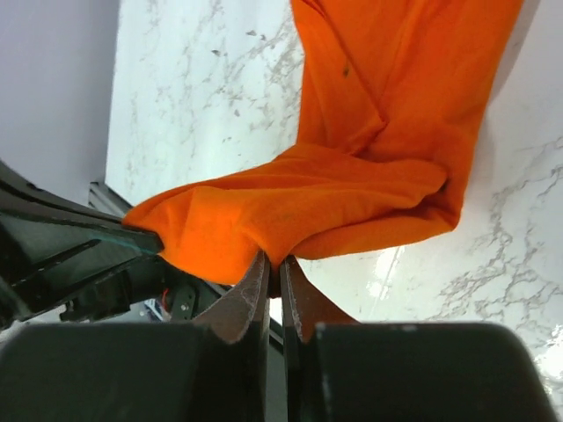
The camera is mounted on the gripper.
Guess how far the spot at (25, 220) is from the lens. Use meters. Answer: 0.186 meters
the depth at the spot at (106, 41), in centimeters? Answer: 63.3 centimeters
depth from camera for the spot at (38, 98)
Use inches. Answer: 23.7 inches
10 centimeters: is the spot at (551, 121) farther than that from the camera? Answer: Yes
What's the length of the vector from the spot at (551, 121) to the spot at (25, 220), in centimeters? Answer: 32.8 centimeters
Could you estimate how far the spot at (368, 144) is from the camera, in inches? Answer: 11.6 inches
